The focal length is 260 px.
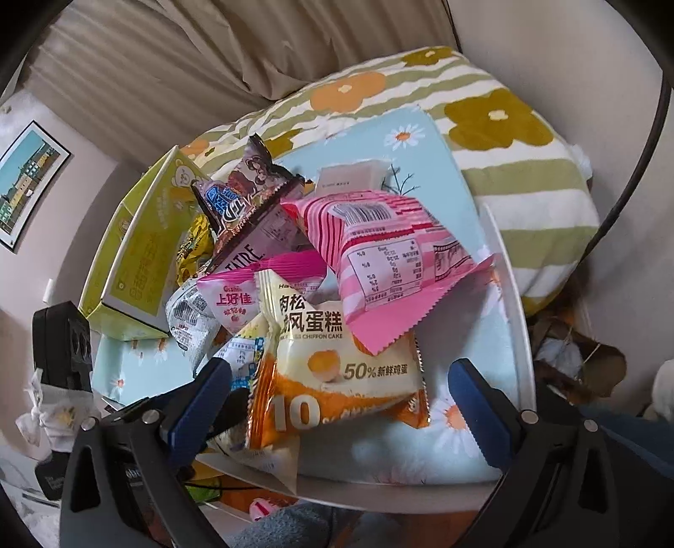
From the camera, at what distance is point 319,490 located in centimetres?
13.8

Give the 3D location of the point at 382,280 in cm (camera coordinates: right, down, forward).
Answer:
(2.1, -0.3, 11.9)

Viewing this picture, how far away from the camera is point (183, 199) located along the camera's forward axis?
1.165ft

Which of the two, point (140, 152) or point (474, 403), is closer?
point (474, 403)

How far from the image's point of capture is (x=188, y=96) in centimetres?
90.6

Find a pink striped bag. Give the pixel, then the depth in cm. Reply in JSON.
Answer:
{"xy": [388, 261], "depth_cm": 12.1}

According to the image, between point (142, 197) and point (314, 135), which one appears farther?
point (314, 135)

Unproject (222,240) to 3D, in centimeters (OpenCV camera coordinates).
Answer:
(-10.0, -4.1, 20.9)

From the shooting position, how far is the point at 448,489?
4.63 inches

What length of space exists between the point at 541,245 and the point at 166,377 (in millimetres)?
653

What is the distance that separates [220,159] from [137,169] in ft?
3.017

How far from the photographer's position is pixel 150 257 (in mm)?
291

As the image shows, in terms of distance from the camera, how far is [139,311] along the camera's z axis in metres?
0.268

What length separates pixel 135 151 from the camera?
108.6 cm

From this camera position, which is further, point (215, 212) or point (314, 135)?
point (314, 135)

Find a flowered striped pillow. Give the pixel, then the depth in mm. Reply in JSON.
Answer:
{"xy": [506, 127], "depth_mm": 401}

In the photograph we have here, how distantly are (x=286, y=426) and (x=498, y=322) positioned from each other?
5.74 inches

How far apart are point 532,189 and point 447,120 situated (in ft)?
0.917

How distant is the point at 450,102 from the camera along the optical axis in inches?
19.95
